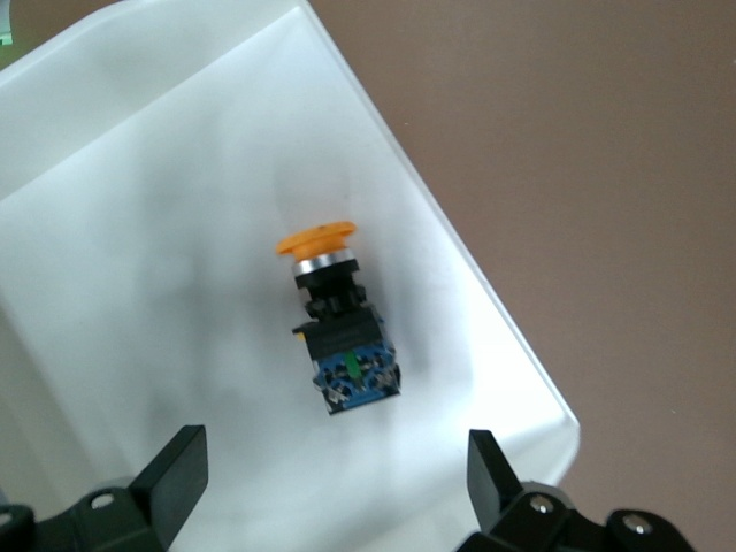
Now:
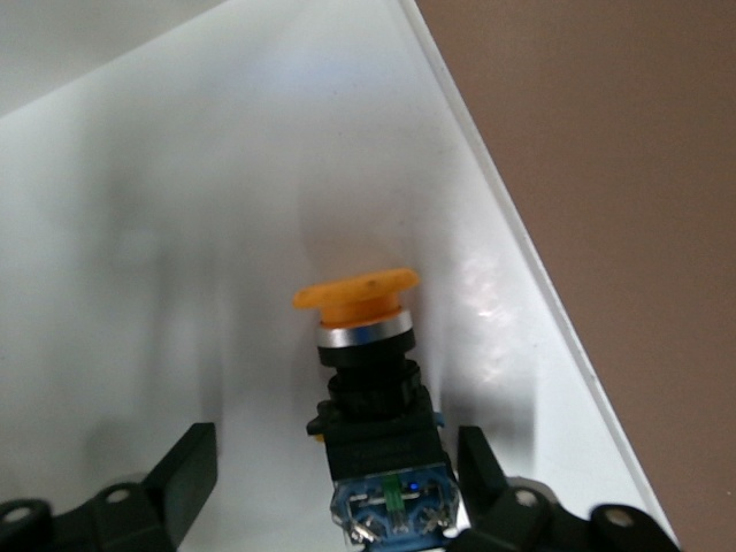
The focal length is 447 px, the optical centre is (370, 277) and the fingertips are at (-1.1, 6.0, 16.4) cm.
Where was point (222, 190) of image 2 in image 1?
[223, 192]
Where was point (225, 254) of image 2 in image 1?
[231, 236]
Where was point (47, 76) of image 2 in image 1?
[98, 125]
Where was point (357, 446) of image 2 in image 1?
[325, 336]
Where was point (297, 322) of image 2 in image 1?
[282, 269]
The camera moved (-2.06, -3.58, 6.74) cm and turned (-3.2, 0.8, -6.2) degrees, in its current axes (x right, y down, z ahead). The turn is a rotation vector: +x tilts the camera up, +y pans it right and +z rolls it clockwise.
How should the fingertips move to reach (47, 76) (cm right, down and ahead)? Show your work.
Match in image 1: (98, 125)
Lens distortion: small
With the camera's turn undone = (98, 125) rotated by (3.2, -0.8, 6.2) degrees = (103, 65)
Parallax in x = 103 - 47 = 56 px
Pixels from centre = 103 - 370 = -267 px
Depth = (focal length × move right - pixels from centre × move ahead) / parallax = (447 × (-2.06) - (-267) × 6.74) / 56 = (-920.82 - (-1799.58)) / 56 = 878.76 / 56 = 15.7 cm
Right of the camera ≈ -11.5 cm
Down from the camera ≈ -7.2 cm
Offset = (right, down, depth) - fingertips = (-11.5, -7.2, 15.7) - (-1.1, 6.0, 16.4) = (-10.4, -13.2, -0.7) cm
Between the fingers? no
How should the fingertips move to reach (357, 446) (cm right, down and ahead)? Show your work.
Match in image 1: (325, 336)
Lens distortion: small
With the camera's turn undone = (325, 336) rotated by (3.2, -0.8, 6.2) degrees = (314, 305)
Parallax in y = 305 - 446 = -141 px
Pixels from centre = 305 - 277 = 28 px
Depth = (focal length × move down - pixels from centre × move ahead) / parallax = (447 × (-3.58) - 28 × 6.74) / (-141) = (-1600.26 - 188.72) / (-141) = -1788.98 / (-141) = 12.7 cm
Right of the camera = (x - centre x) × depth / focal length = (357 - 370) × 12.7 / 447 = -0.4 cm
Down from the camera = (y - centre y) × depth / focal length = (446 - 277) × 12.7 / 447 = 4.8 cm
Offset = (right, down, depth) - fingertips = (-0.4, 4.8, 12.7) - (-1.1, 6.0, 16.4) = (0.7, -1.2, -3.7) cm
Between the fingers? maybe
